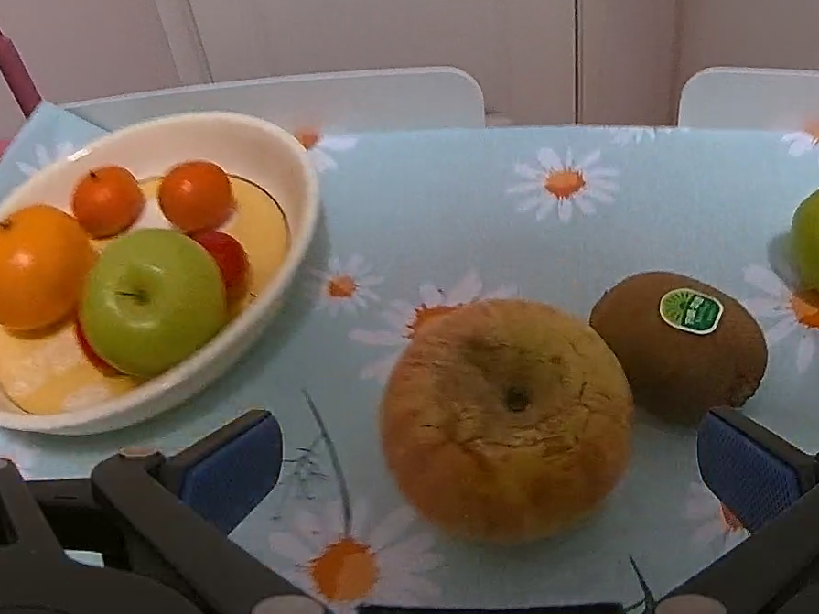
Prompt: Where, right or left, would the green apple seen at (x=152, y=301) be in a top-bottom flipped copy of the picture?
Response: left

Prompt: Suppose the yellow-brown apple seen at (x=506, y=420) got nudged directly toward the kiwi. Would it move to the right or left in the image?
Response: right

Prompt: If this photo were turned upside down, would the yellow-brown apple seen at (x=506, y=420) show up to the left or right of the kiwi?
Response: right

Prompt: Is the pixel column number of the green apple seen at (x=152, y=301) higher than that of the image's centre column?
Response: no

